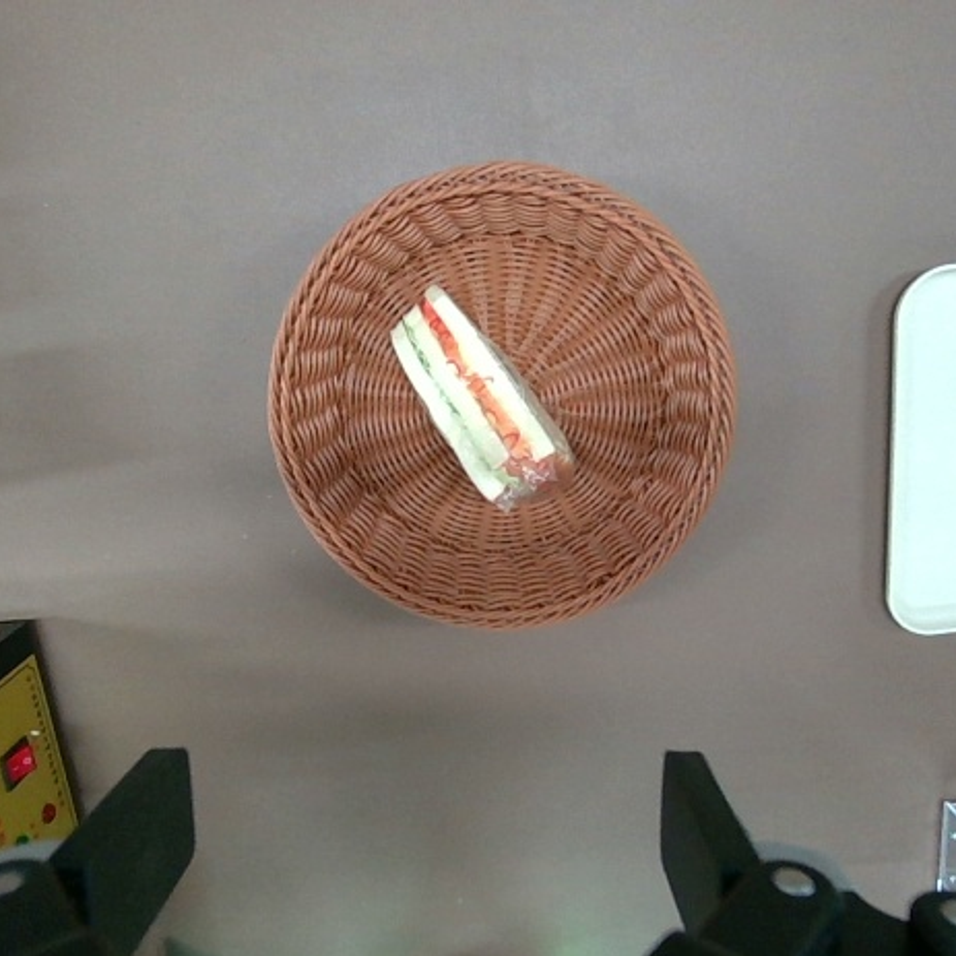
Tell me how wide the basket at (345, 498) is. Use m. Digits only.
0.289

Need depth of the sandwich at (482, 395) from the camera. Use m. Digits only.
0.456

Find the distance between the basket at (345, 498) and the camera. Use m. Digits only.
0.543

